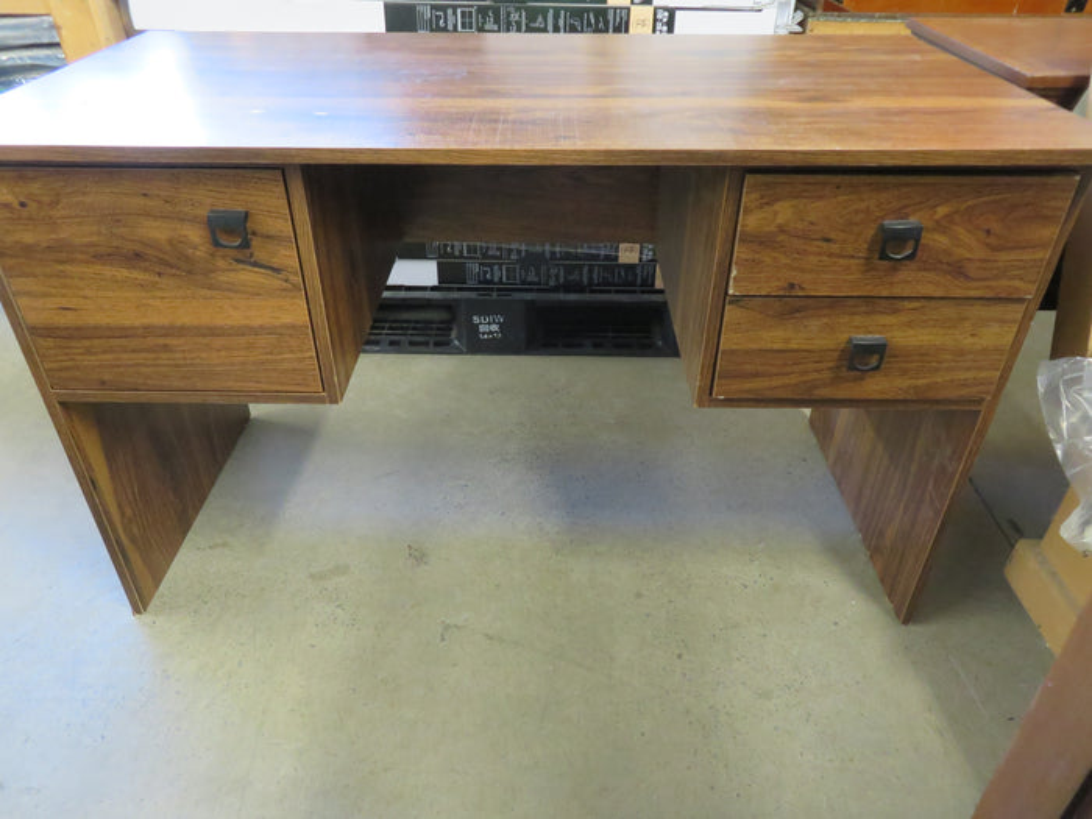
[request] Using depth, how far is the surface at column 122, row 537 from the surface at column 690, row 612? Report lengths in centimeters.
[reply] 84.1cm
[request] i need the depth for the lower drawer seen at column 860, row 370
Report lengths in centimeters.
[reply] 129.1cm
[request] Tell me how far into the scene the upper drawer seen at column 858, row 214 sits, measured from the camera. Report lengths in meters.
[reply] 1.201m
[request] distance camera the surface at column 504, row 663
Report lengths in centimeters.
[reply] 145.5cm
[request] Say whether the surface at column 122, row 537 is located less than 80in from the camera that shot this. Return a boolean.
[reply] true
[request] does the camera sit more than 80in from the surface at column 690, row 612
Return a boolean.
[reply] false
